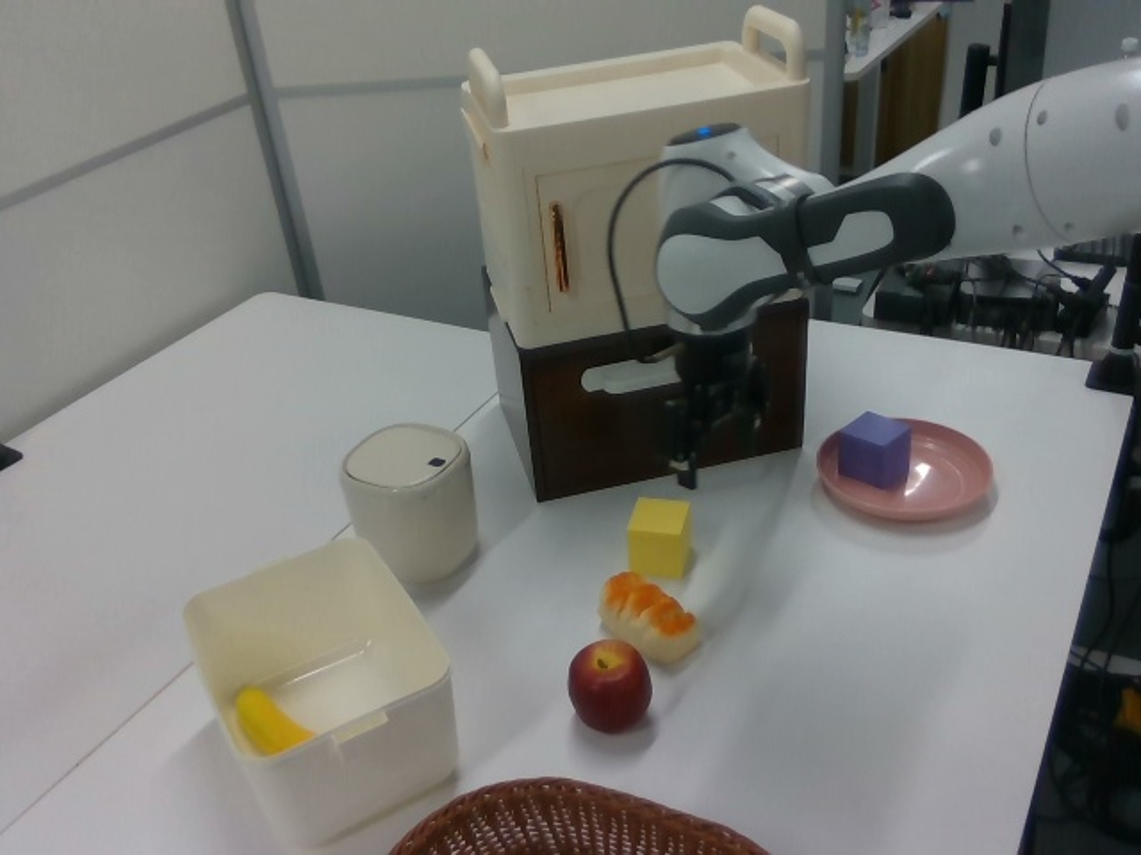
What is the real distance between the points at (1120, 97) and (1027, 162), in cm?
6.3
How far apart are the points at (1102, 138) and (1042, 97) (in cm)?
5.7
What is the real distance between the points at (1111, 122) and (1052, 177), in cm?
4.6
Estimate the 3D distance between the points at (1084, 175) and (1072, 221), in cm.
3.6
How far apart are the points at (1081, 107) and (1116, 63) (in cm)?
4.0
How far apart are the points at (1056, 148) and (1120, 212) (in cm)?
5.5
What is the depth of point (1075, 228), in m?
0.693
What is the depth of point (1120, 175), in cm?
64.8
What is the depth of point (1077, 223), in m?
0.688
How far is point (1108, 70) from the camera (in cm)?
66.3
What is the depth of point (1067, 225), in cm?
69.3
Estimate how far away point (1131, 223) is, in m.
0.675
